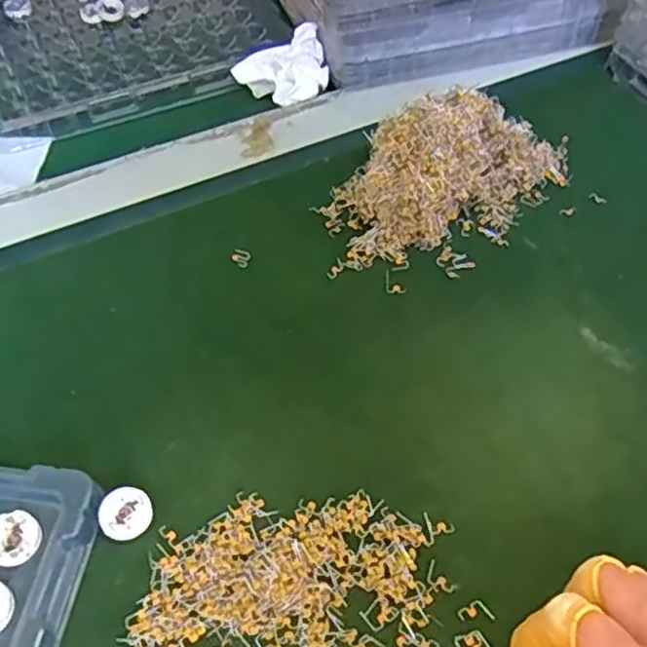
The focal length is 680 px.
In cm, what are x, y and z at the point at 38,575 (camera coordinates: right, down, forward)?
(-12.4, 11.0, 29.7)

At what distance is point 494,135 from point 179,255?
0.223 meters

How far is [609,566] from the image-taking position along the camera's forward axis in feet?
0.872

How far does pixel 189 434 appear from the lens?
348 millimetres

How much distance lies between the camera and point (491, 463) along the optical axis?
338 millimetres

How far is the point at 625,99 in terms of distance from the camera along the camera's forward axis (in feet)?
1.715

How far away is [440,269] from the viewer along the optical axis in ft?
1.358

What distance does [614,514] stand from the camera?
0.325 metres

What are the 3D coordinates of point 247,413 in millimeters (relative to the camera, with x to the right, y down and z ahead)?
(-40, 47, 356)

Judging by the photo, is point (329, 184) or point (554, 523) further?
point (329, 184)

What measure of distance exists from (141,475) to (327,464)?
91 millimetres

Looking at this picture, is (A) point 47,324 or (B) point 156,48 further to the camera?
(B) point 156,48

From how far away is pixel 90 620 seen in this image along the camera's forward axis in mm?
293

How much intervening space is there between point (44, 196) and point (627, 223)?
0.383 meters

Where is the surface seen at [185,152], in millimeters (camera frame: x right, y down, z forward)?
(-96, -120, 476)

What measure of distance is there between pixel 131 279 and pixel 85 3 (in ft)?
1.126

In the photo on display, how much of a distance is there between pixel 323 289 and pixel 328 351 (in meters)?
0.044

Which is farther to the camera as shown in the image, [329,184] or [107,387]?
[329,184]

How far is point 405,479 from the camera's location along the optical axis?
1.090 ft

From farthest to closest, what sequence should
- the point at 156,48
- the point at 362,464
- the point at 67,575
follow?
1. the point at 156,48
2. the point at 362,464
3. the point at 67,575

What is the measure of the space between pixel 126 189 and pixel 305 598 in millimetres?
289

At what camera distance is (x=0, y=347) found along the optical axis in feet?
1.230

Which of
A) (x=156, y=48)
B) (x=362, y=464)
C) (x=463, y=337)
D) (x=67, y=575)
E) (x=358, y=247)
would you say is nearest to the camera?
(x=67, y=575)
